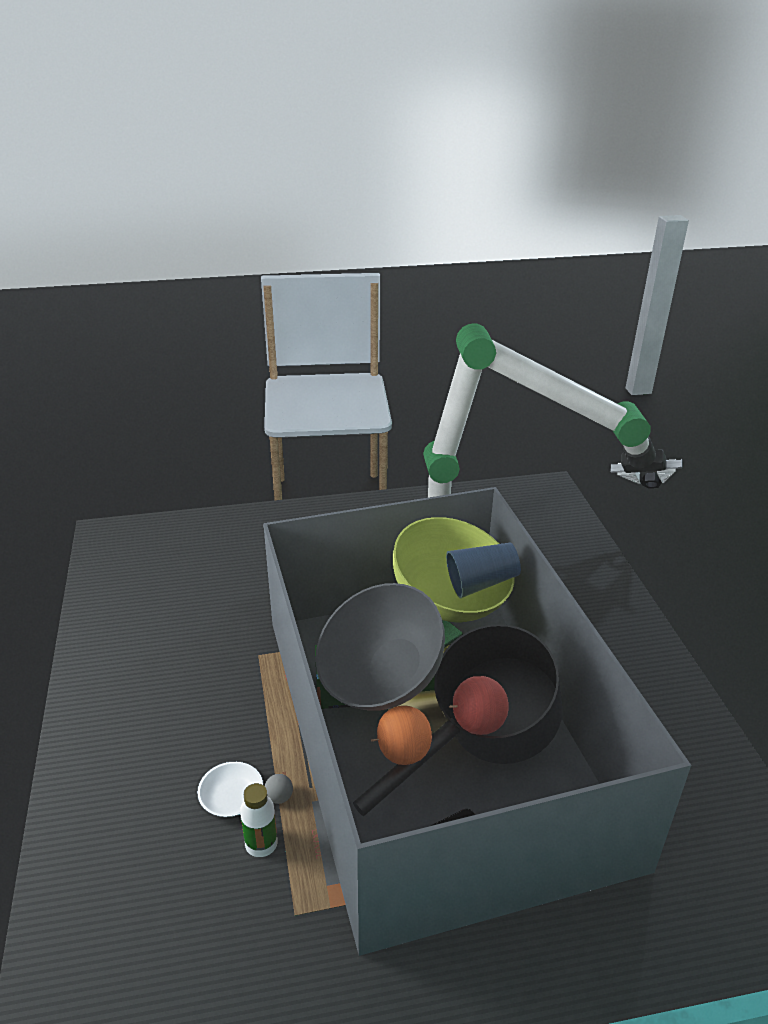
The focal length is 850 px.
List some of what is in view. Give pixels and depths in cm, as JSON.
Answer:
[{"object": "ball", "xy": [279, 788], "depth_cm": 117.1}]

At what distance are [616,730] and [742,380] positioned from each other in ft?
11.705

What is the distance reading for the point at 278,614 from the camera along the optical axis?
4.438 ft

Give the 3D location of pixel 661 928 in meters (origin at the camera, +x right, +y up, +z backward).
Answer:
(0.344, -0.516, -1.054)

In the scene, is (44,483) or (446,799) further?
(44,483)

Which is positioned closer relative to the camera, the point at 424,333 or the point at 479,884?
the point at 479,884

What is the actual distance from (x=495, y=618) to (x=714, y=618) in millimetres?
1606

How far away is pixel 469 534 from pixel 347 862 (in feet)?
1.941

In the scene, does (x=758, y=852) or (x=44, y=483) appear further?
(x=44, y=483)

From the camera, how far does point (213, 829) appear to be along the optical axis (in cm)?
116.1

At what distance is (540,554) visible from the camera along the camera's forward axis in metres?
1.305

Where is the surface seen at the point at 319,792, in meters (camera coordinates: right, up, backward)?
(-0.089, -0.385, -1.169)

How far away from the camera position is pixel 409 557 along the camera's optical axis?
4.566 ft

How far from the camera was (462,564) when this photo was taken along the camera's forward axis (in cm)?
128.8

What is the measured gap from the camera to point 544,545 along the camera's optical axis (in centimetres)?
168.3

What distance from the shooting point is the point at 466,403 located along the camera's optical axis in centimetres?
149.1

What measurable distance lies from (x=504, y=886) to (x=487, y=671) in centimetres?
32.4

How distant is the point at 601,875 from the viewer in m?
1.079
